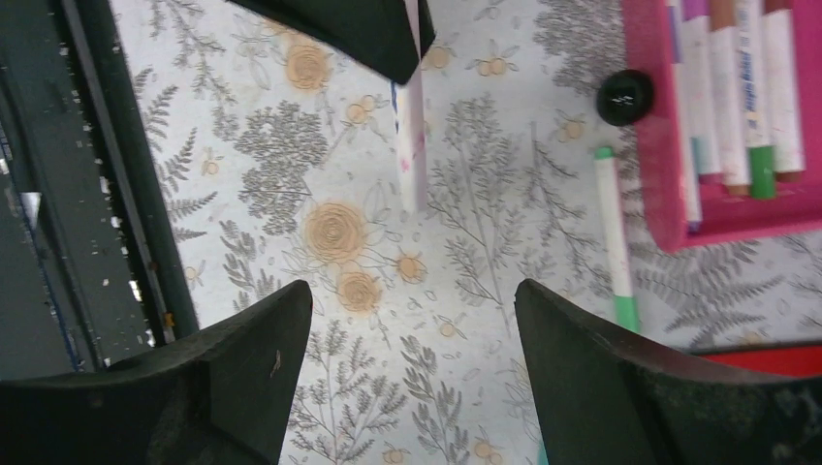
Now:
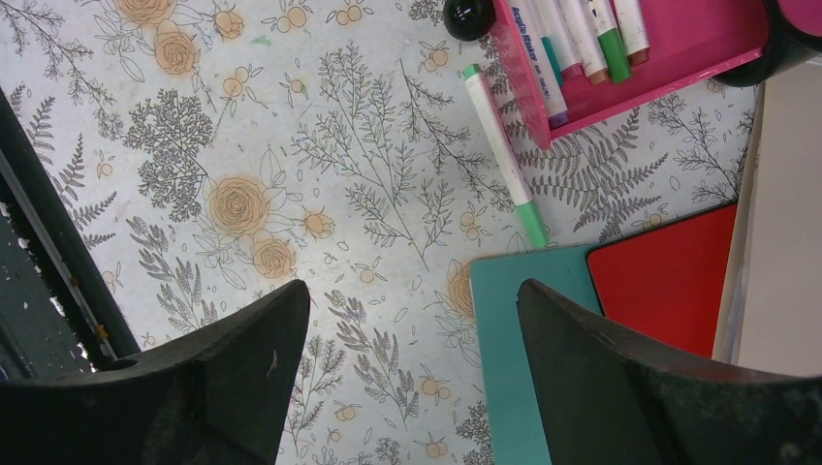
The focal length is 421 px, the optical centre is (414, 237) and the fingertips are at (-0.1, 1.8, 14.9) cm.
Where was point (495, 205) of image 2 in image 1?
[593, 289]
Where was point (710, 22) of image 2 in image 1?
out of view
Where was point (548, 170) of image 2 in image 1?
[655, 266]
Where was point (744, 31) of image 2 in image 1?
out of view
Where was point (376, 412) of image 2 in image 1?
[423, 461]
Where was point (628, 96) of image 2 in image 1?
[765, 215]
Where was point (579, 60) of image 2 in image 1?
[722, 168]
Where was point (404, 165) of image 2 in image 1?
[512, 229]
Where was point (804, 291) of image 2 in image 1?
out of view
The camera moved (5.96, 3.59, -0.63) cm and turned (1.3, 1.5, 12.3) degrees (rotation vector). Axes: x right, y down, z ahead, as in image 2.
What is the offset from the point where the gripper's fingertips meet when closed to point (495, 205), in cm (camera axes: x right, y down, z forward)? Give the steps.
In image 1: (593, 289)
Lens distortion: small
Corrected for the turn = (593, 289) rotated by (-1.3, -1.5, -12.3) degrees = (588, 260)
Parallax in x = 588 - 495 = 93 px
Pixels from centre = 588 - 414 = 174 px
Depth = (focal length * move right - pixels from centre * move ahead) / parallax = (421 * 5.96 - 174 * (-0.63)) / 93 = (2509.16 - (-109.62)) / 93 = 2618.78 / 93 = 28.2 cm
Right of the camera = (x - centre x) * depth / focal length = (495 - 414) * 28.2 / 421 = 5.4 cm
Down from the camera = (y - centre y) * depth / focal length = (205 - 237) * 28.2 / 421 = -2.1 cm
From the fingertips = (right, down, depth) - fingertips = (5.4, -2.1, 28.2) - (-0.1, 1.8, 14.9) = (5.5, -3.9, 13.3) cm
Between the fingers? no
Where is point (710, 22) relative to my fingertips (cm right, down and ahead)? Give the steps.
In image 1: out of view, so can't triangulate
Depth ≈ 24.9 cm
Right of the camera ≈ 17.7 cm
Down from the camera ≈ -12.9 cm
From the fingertips = (right, down, depth) - fingertips = (17.7, -12.9, 24.9) - (-0.1, 1.8, 14.9) = (17.8, -14.7, 10.0) cm
Between the fingers? no
